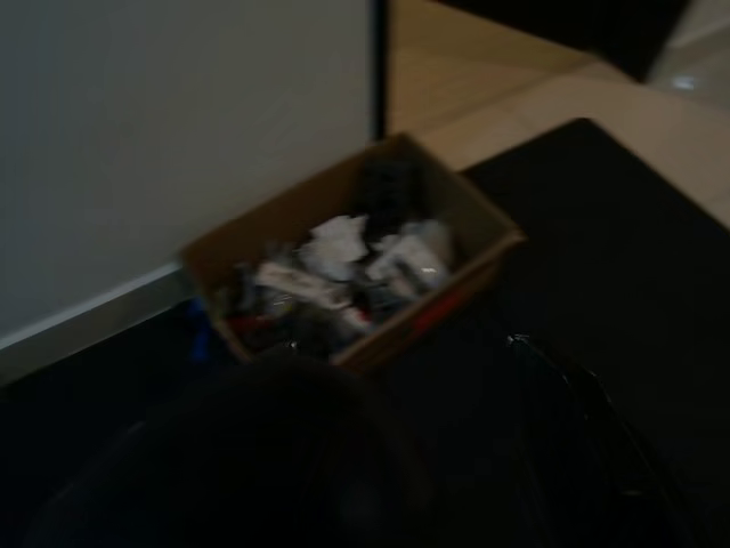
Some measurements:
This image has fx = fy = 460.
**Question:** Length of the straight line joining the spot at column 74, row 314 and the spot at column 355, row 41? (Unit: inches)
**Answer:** About 20.1 inches apart.

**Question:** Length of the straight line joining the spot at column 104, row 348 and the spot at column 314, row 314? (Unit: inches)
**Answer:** About 13.0 inches apart.

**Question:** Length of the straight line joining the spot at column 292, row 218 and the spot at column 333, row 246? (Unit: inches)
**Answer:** About 3.1 inches apart.

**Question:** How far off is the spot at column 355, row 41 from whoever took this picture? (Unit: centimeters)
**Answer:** Around 55.3 centimeters.

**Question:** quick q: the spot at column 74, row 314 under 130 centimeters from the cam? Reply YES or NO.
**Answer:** YES.

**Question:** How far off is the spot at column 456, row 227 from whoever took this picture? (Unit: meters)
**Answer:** Depth: 0.706 meters.

